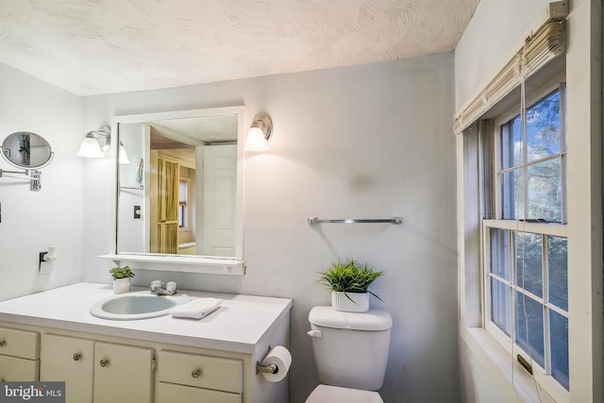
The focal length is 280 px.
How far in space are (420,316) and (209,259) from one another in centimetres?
127

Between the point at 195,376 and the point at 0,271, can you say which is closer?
the point at 195,376

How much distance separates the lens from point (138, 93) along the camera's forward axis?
1.95m

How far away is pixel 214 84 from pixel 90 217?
52.7 inches

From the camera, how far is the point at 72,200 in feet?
6.50

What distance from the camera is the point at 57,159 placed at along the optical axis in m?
1.89

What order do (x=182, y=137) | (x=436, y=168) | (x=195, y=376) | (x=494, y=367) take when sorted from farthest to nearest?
(x=182, y=137)
(x=436, y=168)
(x=195, y=376)
(x=494, y=367)

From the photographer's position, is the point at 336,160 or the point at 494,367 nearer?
the point at 494,367

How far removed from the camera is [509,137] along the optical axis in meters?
1.14

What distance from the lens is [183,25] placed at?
4.11 ft

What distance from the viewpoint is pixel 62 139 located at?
75.7 inches

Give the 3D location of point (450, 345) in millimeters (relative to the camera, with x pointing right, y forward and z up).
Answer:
(775, 1443, -753)

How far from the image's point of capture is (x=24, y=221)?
67.2 inches

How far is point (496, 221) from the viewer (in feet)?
3.78

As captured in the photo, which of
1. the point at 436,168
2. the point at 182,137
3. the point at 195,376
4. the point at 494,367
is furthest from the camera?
the point at 182,137

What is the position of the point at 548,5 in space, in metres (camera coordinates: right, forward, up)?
(0.57, 0.64, 0.45)

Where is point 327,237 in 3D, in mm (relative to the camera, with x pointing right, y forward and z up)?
(150, 1601, -207)

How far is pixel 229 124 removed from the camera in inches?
69.2

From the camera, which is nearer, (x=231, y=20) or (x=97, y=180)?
(x=231, y=20)

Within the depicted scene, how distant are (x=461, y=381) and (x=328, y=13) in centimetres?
184

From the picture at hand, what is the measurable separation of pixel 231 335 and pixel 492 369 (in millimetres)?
1006

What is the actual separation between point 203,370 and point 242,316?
0.28m

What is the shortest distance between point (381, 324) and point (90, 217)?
6.92 feet
